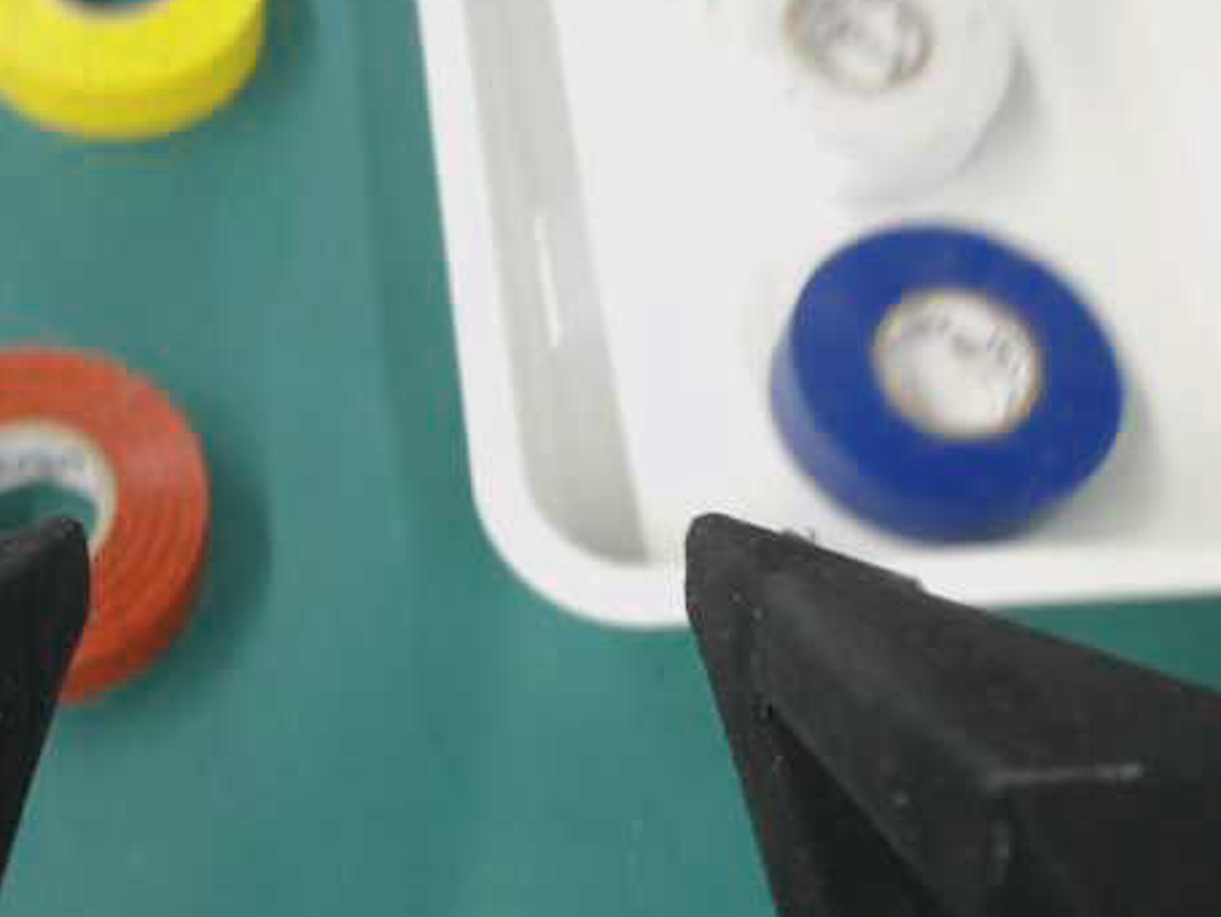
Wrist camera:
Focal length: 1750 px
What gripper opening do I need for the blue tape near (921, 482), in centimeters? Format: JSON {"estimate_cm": 7.2}
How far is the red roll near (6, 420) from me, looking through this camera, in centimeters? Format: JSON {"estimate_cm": 35.9}
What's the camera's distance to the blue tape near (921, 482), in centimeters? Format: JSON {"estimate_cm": 36.6}
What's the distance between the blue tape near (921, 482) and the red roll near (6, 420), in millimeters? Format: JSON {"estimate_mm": 191}
